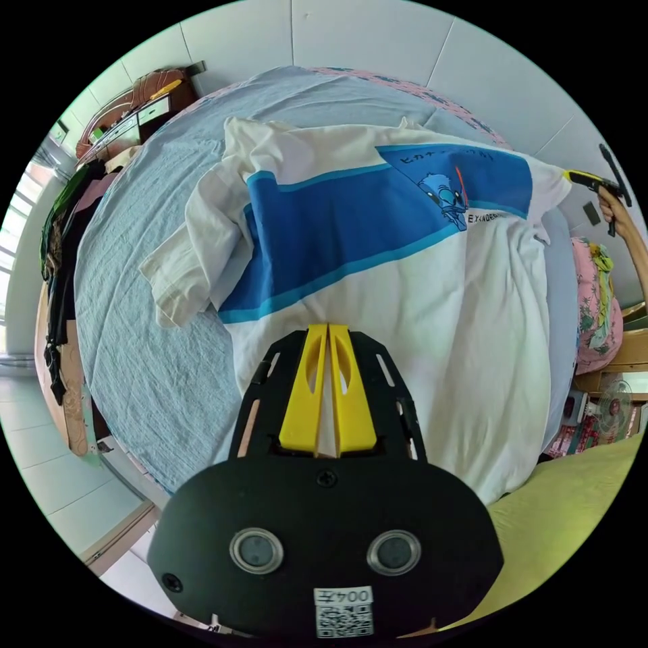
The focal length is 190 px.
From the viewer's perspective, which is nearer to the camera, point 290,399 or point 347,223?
point 290,399

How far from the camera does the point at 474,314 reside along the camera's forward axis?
20.9cm

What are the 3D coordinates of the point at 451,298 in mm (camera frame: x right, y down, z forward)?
(139, -36, 185)

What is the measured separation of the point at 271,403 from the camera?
0.073m

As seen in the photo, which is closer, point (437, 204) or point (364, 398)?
point (364, 398)

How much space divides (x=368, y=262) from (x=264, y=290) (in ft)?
0.395

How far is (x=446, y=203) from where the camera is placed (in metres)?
0.187

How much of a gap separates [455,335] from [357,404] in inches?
7.81

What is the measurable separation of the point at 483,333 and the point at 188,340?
38.4cm

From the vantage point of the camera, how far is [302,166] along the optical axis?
224 mm

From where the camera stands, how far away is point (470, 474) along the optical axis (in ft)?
0.624

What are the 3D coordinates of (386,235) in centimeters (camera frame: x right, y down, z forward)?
(7.3, -11.7, 21.3)

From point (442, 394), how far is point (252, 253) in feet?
0.919

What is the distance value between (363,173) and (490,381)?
0.346 metres

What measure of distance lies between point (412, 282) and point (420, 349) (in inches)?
3.15

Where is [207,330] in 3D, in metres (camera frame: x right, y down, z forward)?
(-0.142, 0.000, 0.202)

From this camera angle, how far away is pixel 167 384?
0.194 metres

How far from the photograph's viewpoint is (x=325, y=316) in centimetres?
20.4

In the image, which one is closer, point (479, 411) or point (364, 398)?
point (364, 398)

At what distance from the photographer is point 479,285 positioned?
21.3cm

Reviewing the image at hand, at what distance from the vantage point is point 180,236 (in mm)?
209
